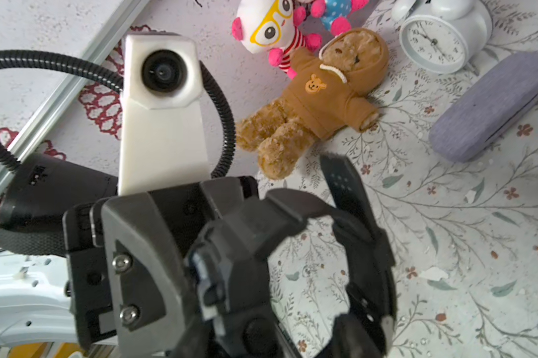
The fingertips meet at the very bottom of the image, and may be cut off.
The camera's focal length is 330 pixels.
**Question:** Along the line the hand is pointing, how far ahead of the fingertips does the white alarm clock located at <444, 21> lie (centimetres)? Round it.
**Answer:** It's 39 centimetres.

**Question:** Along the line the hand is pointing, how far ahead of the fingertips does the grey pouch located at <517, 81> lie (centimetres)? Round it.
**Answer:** It's 32 centimetres.

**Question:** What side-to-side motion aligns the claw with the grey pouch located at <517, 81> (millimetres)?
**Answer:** From here, 285 millimetres right.

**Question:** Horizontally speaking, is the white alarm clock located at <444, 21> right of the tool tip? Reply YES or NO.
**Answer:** YES

